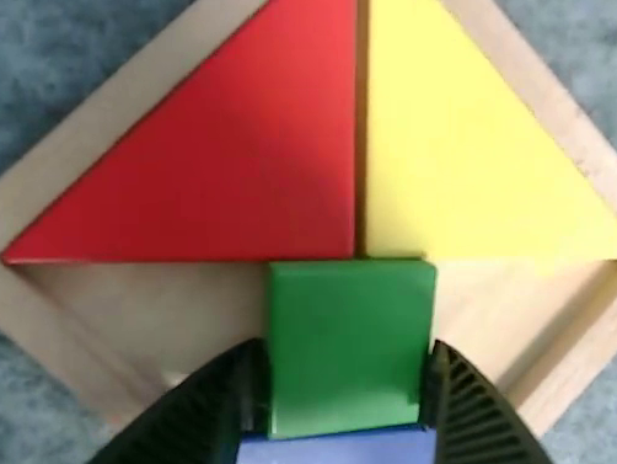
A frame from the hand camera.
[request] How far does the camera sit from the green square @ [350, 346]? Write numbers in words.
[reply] Eleven centimetres.
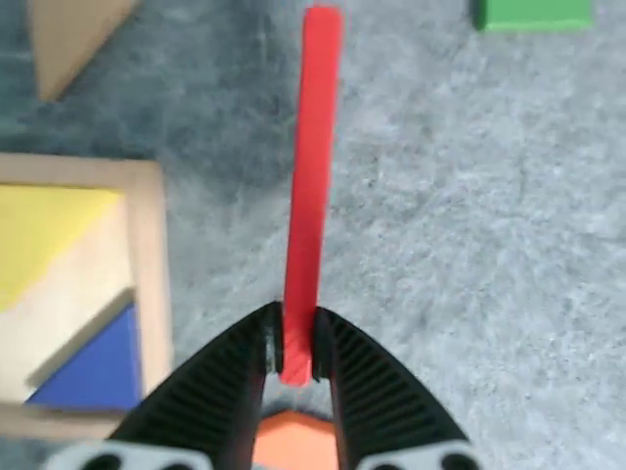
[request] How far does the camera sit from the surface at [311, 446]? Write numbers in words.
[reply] Nineteen centimetres.
